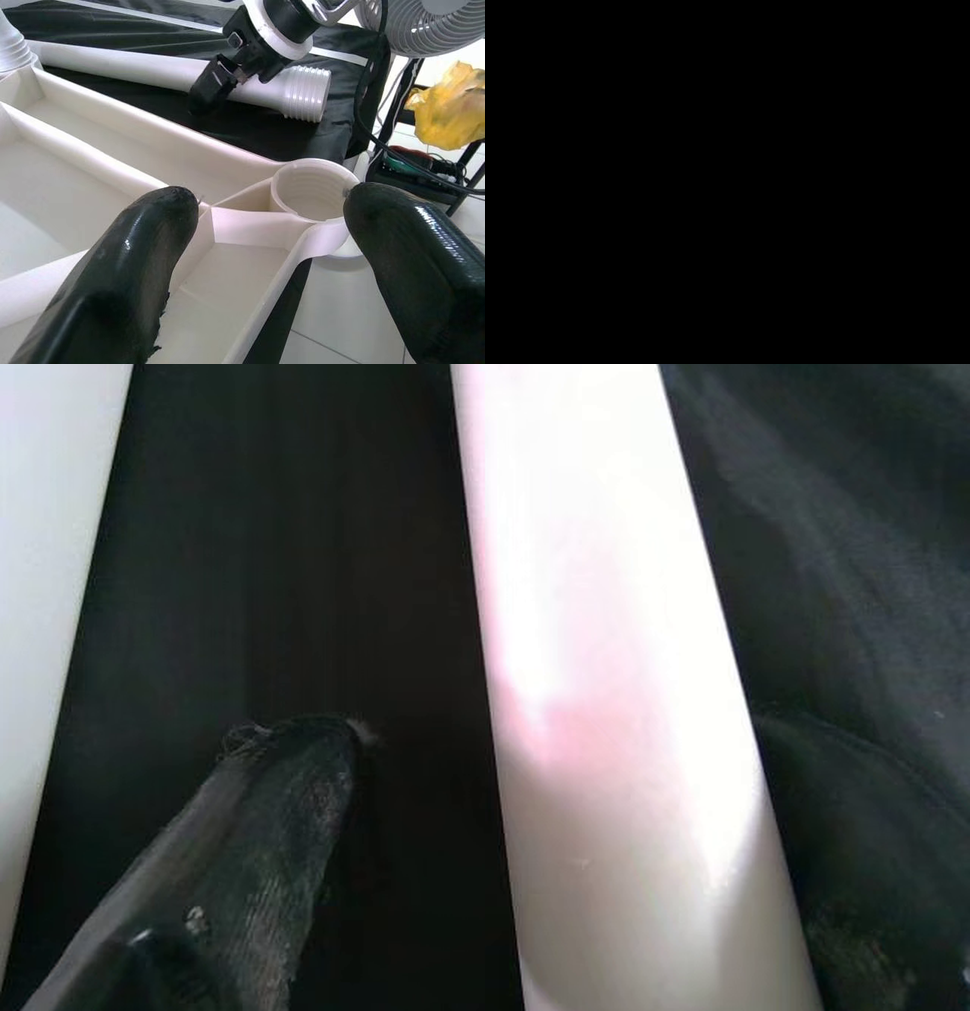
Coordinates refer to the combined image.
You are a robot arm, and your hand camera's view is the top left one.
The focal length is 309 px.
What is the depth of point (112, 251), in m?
0.06
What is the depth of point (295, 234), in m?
0.19
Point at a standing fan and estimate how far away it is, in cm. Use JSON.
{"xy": [424, 23], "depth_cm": 37.1}
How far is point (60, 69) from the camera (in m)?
0.41
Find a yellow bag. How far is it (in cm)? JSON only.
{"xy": [452, 105], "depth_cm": 76.4}
